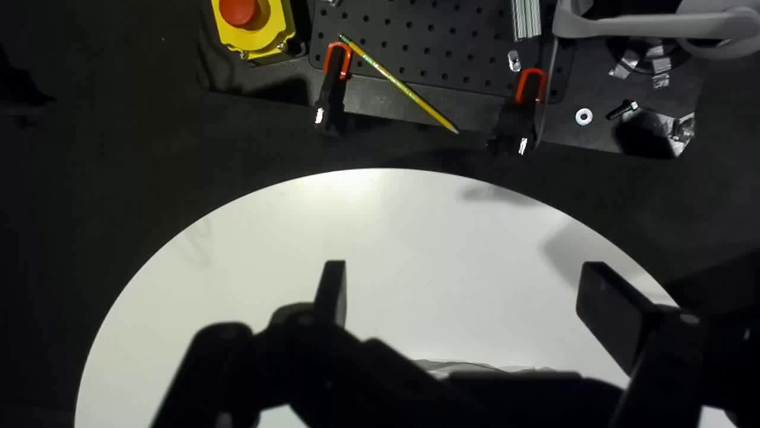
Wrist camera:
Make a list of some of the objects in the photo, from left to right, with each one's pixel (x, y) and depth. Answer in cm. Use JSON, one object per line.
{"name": "black clamp", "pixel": [329, 115], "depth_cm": 51.9}
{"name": "small metal part", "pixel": [513, 59], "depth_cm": 50.4}
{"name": "black clamp", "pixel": [515, 134], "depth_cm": 50.9}
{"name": "small metal part", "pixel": [584, 116], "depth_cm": 52.0}
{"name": "small metal part", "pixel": [627, 106], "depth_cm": 50.5}
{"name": "small metal part", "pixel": [630, 59], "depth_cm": 49.2}

